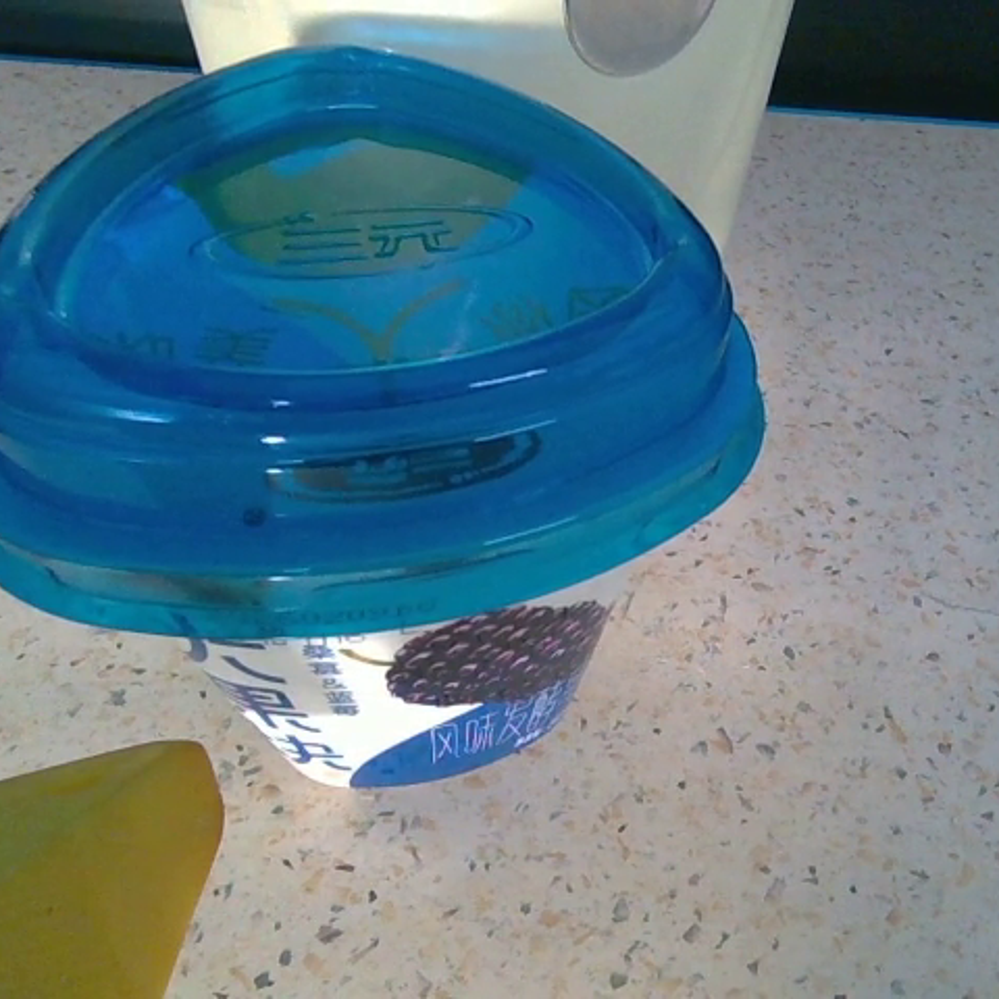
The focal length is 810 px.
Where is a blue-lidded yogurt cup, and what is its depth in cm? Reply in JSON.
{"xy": [342, 398], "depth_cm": 9.0}
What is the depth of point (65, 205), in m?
0.099
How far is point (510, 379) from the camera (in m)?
0.098
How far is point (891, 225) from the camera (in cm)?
33.3
